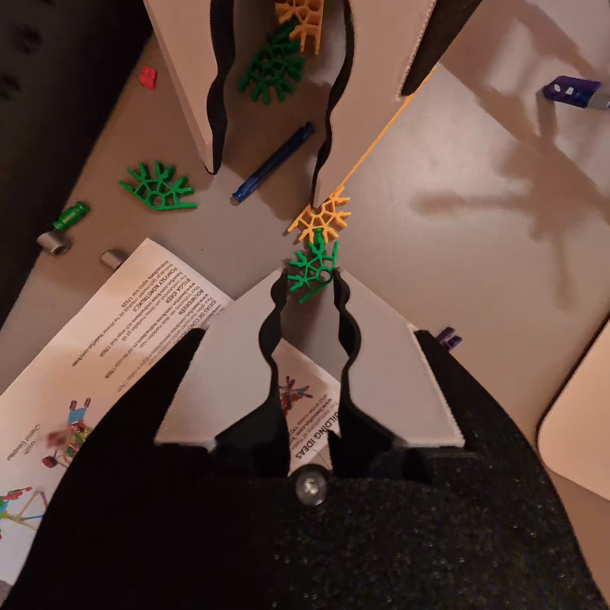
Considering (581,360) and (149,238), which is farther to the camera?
(581,360)

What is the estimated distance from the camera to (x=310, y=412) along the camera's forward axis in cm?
16.6

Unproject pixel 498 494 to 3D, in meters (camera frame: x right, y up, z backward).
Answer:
(0.036, -0.035, -0.053)

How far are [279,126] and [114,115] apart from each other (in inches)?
3.24

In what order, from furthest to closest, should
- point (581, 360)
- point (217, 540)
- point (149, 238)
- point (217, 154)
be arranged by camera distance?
1. point (581, 360)
2. point (149, 238)
3. point (217, 154)
4. point (217, 540)

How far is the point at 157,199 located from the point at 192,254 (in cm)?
3.3

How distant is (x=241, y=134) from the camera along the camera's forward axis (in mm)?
153

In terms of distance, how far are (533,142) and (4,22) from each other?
0.856 ft

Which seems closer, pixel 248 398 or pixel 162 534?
pixel 162 534

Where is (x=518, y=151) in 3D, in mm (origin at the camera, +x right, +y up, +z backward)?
(124, 89, -162)

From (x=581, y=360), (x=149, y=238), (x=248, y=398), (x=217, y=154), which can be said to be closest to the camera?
(x=248, y=398)

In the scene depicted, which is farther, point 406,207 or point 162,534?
point 406,207

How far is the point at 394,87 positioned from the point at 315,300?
0.105 metres

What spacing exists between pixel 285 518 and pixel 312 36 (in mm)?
200

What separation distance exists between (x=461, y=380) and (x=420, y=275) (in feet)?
0.345

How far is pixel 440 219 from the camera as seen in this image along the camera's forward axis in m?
0.166

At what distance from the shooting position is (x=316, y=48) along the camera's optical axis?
0.475 feet

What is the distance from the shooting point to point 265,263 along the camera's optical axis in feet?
0.537

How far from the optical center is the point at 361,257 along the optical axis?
0.166 metres

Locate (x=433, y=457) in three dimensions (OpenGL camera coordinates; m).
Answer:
(0.027, -0.032, -0.060)

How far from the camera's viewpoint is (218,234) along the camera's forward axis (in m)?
0.160

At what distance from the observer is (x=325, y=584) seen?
4.1 centimetres

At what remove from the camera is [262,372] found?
0.260 feet
